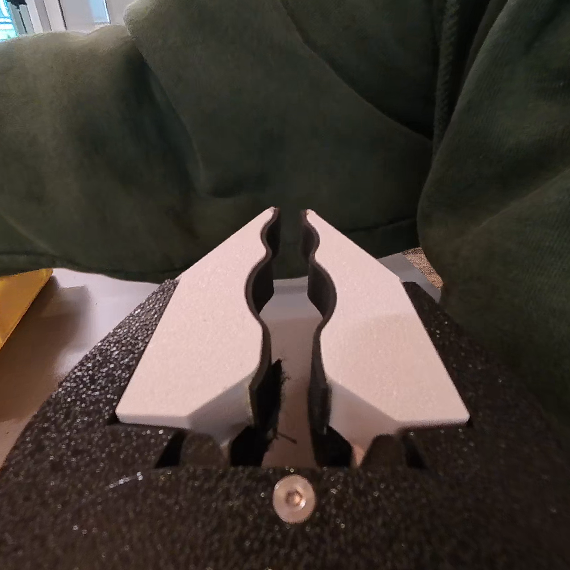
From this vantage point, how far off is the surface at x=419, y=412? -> 6.7 centimetres
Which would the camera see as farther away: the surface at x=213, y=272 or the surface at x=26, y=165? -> the surface at x=26, y=165
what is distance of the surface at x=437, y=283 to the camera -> 31.6 centimetres
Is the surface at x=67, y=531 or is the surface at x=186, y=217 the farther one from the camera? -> the surface at x=186, y=217
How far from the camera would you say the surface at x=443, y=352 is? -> 7.7 centimetres
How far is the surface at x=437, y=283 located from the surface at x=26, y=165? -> 29.9 centimetres
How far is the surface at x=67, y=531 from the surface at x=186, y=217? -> 14.5 centimetres
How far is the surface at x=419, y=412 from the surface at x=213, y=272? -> 6.0 centimetres
